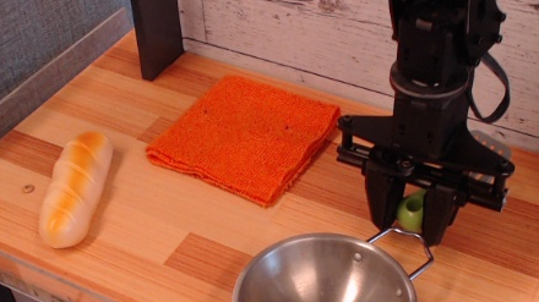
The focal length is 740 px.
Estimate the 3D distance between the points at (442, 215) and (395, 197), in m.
0.041
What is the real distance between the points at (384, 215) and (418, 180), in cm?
3.4
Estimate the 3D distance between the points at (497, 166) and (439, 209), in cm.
4.2
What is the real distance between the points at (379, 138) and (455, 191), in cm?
5.1
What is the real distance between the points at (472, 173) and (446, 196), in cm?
2.4
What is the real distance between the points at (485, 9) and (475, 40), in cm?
1.5
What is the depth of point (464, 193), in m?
0.415
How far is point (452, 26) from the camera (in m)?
0.350
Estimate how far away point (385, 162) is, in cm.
42.6
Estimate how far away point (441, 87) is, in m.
0.369
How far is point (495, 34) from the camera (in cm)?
37.6
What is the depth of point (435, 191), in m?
0.412
